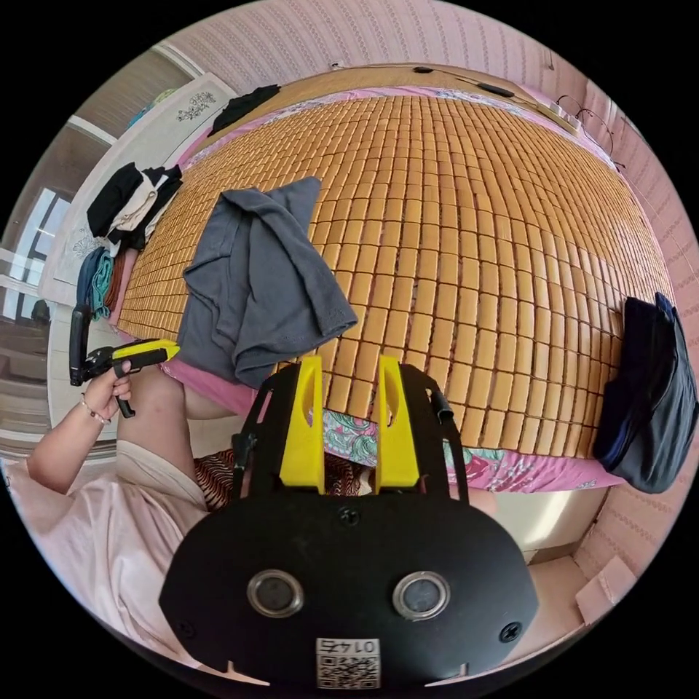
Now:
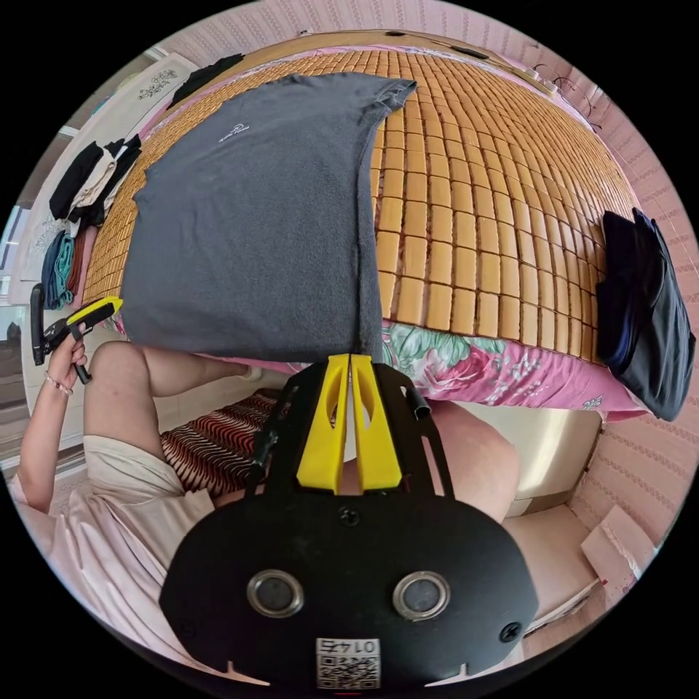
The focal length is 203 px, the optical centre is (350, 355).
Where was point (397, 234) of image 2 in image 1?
[424, 354]
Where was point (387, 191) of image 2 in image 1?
[419, 305]
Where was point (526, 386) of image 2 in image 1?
[520, 480]
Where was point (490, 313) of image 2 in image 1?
[495, 427]
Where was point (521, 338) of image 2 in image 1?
[519, 447]
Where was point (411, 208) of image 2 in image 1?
[439, 327]
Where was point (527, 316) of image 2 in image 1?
[528, 428]
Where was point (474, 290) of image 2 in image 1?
[484, 409]
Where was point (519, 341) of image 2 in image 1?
[517, 450]
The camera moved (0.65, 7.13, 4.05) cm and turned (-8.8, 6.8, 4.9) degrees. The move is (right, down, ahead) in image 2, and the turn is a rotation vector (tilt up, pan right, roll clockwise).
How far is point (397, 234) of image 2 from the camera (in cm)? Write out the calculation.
Match in image 1: (424, 354)
Lens distortion: too large to triangulate
Depth ≈ 16.1 cm
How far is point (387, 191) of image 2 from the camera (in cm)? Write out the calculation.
Match in image 1: (419, 305)
Lens distortion: too large to triangulate
Depth ≈ 15.8 cm
